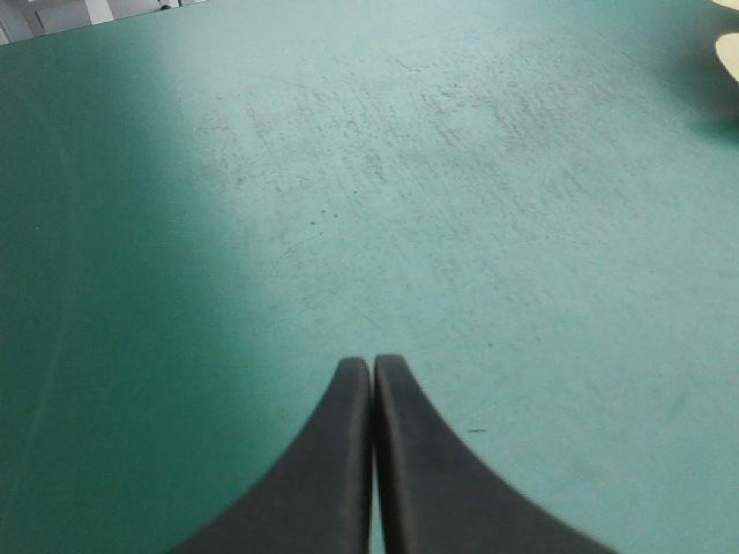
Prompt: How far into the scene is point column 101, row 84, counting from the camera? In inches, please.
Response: 22.4 in.

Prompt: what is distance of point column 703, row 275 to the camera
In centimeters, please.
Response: 34.0 cm.

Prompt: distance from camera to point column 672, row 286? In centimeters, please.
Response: 33.5 cm.

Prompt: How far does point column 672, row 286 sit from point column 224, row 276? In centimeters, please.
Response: 27.2 cm.

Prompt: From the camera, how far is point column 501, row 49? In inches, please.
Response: 21.9 in.

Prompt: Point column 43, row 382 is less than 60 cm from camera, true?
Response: Yes.

